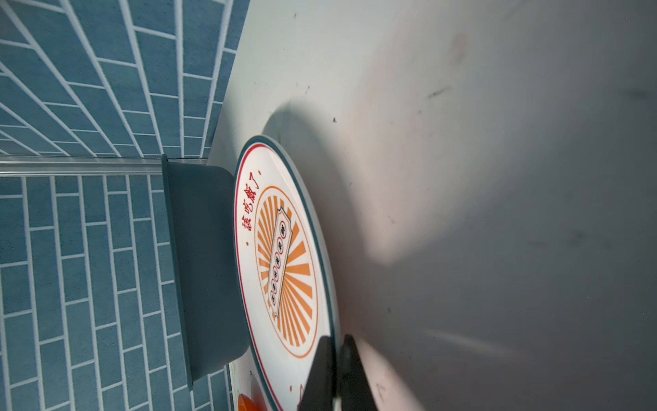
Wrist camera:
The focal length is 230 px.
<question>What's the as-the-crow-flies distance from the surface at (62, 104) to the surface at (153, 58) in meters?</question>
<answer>0.187 metres</answer>
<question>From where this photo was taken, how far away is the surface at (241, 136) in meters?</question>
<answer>0.256 metres</answer>
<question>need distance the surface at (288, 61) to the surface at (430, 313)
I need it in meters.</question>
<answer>0.146 metres</answer>
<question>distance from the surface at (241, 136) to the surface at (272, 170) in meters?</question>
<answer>0.135 metres</answer>
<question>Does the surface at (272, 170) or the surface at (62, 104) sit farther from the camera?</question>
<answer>the surface at (62, 104)</answer>
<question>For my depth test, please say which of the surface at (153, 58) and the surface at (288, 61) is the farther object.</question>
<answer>the surface at (153, 58)</answer>
